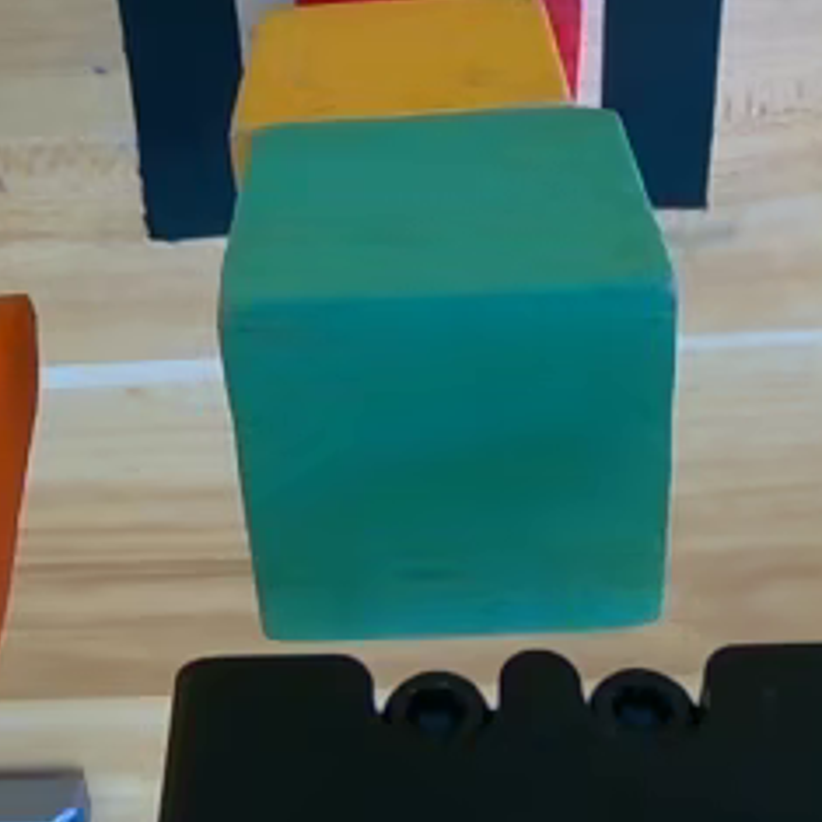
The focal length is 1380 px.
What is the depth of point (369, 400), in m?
0.120
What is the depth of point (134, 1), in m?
0.232
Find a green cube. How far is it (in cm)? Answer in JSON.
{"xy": [449, 369], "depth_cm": 11.9}
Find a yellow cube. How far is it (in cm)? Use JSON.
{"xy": [400, 61], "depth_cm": 17.0}
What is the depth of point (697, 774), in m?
0.073
